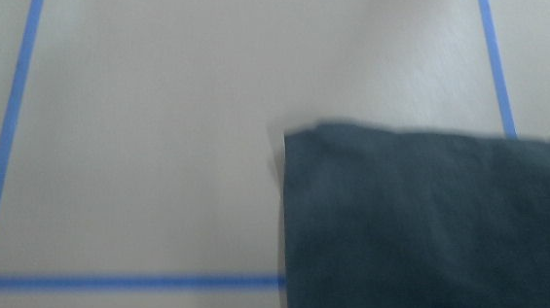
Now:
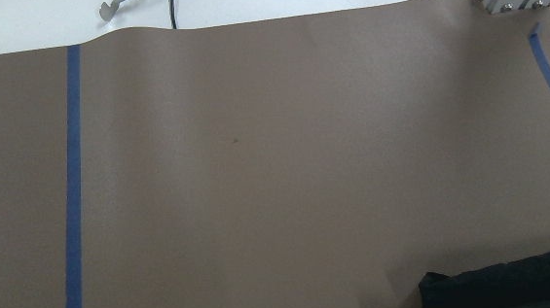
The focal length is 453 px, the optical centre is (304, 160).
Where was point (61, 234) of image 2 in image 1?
[27, 13]
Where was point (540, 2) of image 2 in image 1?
out of view
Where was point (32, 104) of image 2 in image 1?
out of view
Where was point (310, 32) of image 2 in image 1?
out of view
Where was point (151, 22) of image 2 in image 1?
out of view
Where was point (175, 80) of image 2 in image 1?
out of view
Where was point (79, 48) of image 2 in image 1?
out of view
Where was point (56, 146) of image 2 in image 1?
out of view
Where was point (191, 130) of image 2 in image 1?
out of view
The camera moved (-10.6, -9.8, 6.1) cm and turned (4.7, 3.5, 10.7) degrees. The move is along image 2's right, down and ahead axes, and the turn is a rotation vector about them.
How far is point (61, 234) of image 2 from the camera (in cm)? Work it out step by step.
In image 1: (27, 13)
Lens distortion: small
Corrected for the turn = (27, 13) rotated by (-4.7, -3.5, -10.7) degrees = (-27, 105)
Shift in y = 105 − 234 = -129 px
Pixels from centre = 105 − 160 = -55 px
Depth = (focal length × move down − pixels from centre × move ahead) ÷ shift = (453 × (-9.8) − (-55) × 6.1) ÷ (-129) = (-4439.4 − (-335.5)) ÷ (-129) = -4103.9 ÷ (-129) = 31.8 cm
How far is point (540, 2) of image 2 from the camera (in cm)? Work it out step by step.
In image 1: out of view, so can't triangulate
Estimated depth ≈ 41.6 cm
